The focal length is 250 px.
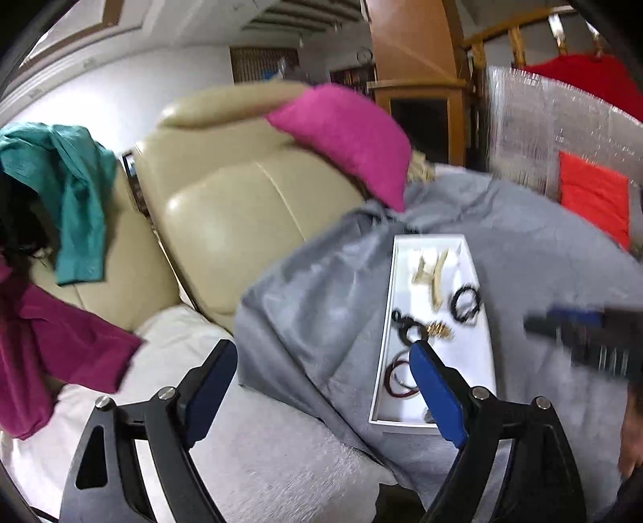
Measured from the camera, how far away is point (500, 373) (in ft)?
0.771

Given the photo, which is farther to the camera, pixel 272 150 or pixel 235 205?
pixel 272 150

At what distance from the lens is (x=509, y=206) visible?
21.60 inches

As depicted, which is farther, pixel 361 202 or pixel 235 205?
pixel 361 202

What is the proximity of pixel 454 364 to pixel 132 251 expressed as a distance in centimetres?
63.4

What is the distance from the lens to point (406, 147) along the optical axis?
2.202ft

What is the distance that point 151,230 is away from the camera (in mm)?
500

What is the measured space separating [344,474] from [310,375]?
0.476ft

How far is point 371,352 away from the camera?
0.321 metres

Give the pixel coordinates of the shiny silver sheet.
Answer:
[555, 121]

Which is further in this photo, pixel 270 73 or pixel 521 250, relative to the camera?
pixel 270 73

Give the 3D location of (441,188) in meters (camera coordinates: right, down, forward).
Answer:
(0.347, -0.248, 0.612)

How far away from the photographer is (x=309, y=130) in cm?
49.7

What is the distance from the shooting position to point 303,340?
14.09 inches

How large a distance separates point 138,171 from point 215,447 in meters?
0.648

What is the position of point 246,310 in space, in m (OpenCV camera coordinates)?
(-0.125, 0.058, 0.402)

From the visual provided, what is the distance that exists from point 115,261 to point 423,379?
573 mm

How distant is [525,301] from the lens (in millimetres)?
310
